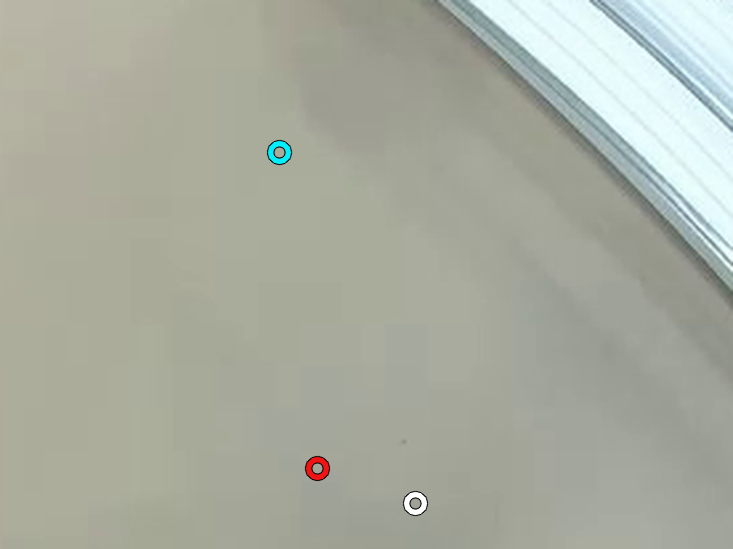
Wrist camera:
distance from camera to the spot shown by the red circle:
0.244 metres
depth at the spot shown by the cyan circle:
0.266 metres
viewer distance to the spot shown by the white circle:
0.240 metres
